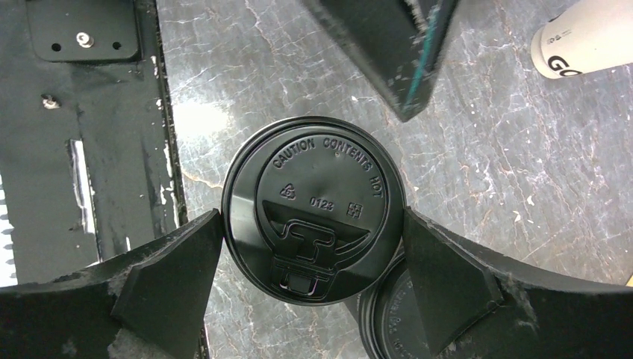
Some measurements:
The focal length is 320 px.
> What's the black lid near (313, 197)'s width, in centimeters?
It's about 8 cm across.
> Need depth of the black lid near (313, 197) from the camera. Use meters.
The depth is 0.14 m.
